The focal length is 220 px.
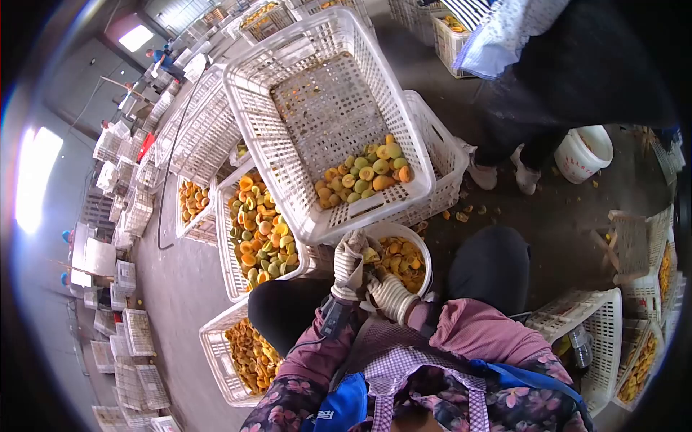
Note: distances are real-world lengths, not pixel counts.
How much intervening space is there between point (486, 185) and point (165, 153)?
125.0 centimetres

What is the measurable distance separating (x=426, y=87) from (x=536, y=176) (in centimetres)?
72.3

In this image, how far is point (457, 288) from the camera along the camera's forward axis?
0.355 metres

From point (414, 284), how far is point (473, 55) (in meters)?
0.658

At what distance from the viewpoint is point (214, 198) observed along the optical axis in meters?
0.827

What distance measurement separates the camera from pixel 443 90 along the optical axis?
91.8cm

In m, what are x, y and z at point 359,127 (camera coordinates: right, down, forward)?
(0.013, -0.317, 0.697)

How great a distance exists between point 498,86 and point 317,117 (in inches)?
21.83

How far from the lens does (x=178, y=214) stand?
3.030 ft

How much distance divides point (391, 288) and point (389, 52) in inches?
54.46

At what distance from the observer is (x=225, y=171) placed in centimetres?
100.5

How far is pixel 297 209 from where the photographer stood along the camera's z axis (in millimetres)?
579

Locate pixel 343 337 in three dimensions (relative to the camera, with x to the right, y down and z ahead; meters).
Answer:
(-0.022, 0.214, 0.367)

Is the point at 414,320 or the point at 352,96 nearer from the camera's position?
the point at 414,320

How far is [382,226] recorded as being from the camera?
635 millimetres

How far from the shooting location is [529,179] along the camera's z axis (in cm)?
61.0

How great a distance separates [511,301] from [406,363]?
21.6 cm

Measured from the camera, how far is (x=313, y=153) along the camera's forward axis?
2.391 feet

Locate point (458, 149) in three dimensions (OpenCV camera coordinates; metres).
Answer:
(0.279, -0.194, 0.533)

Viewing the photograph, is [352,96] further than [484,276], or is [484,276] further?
[352,96]
